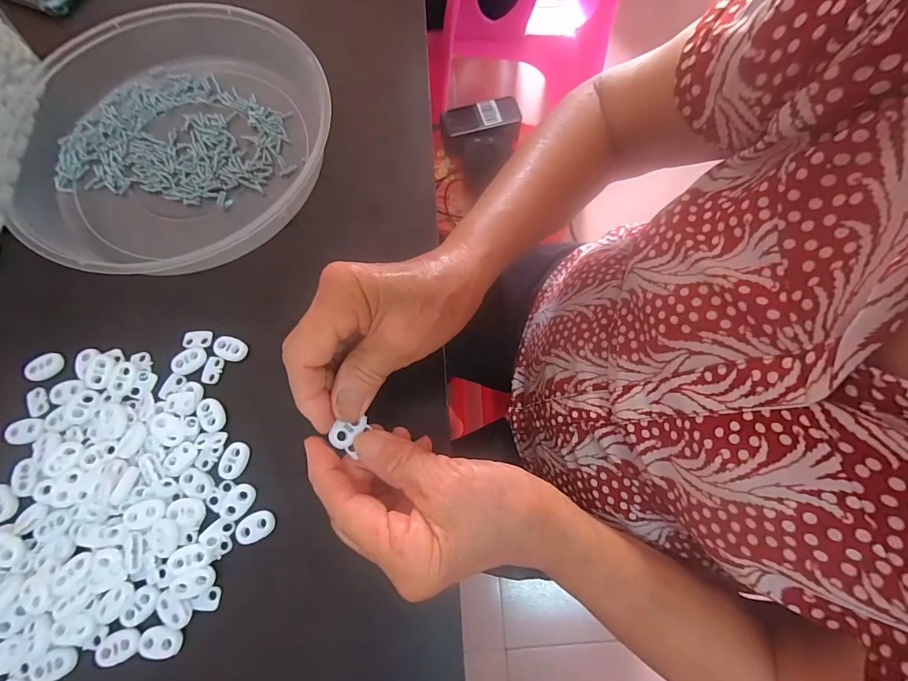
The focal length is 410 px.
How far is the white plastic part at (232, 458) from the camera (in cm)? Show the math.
Endpoints: (243, 442), (224, 479)
Actual size ≈ 2.6 cm
Size in the image = √((243 − 224)² + (479 − 442)²) = 42 px
Depth = focal length × actual size / size in the image = 410 × 2.6 / 42 = 25.4 cm
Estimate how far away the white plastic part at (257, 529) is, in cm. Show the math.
Endpoints: (235, 537), (275, 517)
Actual size ≈ 2.7 cm
Size in the image = √((275 − 235)² + (537 − 517)²) = 45 px
Depth = focal length × actual size / size in the image = 410 × 2.7 / 45 = 24.6 cm
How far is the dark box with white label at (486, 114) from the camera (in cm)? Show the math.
Endpoints: (441, 125), (519, 107)
Actual size ≈ 13.0 cm
Size in the image = √((519 − 441)² + (125 − 107)²) = 80 px
Depth = focal length × actual size / size in the image = 410 × 13.0 / 80 = 66.6 cm
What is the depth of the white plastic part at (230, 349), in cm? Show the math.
Endpoints: (213, 349), (248, 349)
Actual size ≈ 2.4 cm
Size in the image = 248 − 213 = 35 px
Depth = focal length × actual size / size in the image = 410 × 2.4 / 35 = 28.1 cm
